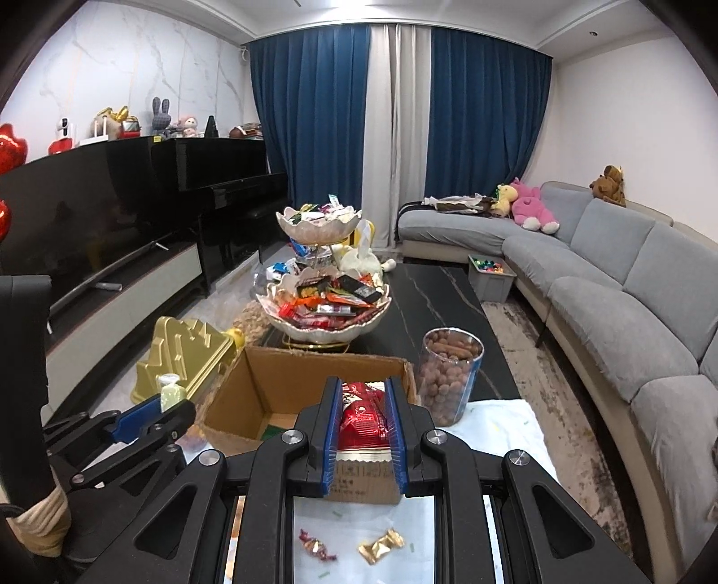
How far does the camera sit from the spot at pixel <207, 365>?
39.2 centimeters
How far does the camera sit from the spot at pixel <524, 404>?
45.4 centimeters
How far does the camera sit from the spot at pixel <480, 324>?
71.5 centimeters
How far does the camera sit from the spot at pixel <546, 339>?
124.1 centimeters
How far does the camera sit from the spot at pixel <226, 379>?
31.3 centimeters
